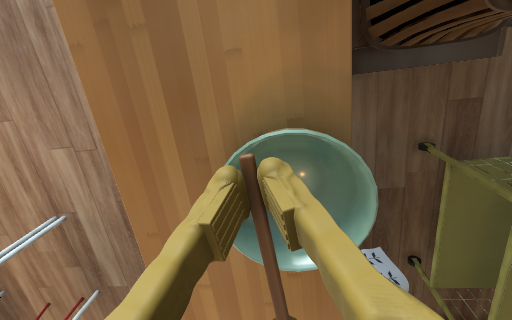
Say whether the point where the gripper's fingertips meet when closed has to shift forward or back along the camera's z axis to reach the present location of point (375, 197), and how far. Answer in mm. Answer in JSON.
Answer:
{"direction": "forward", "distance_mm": 64}

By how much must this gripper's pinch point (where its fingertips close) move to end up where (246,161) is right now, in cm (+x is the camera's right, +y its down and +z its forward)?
(-0.4, -1.2, -1.1)

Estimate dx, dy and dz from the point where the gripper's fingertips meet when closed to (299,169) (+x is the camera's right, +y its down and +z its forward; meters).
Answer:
(0.046, -0.003, 0.124)

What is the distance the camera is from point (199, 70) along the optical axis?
23.9 centimetres

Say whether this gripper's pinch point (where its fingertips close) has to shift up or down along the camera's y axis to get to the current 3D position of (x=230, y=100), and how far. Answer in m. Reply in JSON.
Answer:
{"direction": "up", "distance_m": 0.071}

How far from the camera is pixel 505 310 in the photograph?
0.735 metres

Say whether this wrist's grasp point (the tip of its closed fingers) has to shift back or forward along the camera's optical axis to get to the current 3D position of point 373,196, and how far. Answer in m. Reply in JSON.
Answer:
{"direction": "forward", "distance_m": 0.065}

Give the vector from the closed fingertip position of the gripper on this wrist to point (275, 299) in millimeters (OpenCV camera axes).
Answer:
(12, 68, 12)

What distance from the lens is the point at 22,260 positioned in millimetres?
1609

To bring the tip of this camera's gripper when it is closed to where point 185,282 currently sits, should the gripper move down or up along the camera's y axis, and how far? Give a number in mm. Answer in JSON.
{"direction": "down", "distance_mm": 29}

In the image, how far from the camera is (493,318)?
75.1 centimetres

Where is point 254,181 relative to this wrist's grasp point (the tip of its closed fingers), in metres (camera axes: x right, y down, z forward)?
(0.000, -0.002, -0.009)

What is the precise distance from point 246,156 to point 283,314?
0.324 feet

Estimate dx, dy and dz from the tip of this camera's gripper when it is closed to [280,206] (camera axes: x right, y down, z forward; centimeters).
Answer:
(1.0, 0.4, -3.9)

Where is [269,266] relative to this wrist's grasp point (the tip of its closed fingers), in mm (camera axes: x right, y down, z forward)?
(8, 46, 5)

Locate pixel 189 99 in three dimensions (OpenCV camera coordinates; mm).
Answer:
(-66, -60, 250)

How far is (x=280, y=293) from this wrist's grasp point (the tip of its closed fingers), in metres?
0.066

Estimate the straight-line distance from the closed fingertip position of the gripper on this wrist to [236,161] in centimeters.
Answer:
8.7
